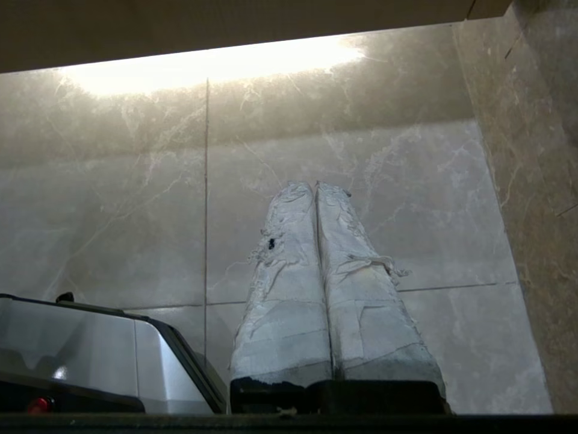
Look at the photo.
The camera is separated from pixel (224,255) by 72.9 cm.
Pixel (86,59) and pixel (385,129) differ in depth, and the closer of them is pixel (86,59).
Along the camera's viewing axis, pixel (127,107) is 85.5 cm out.
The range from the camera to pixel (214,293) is 70.7 cm.
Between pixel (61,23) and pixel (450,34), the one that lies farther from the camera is pixel (450,34).
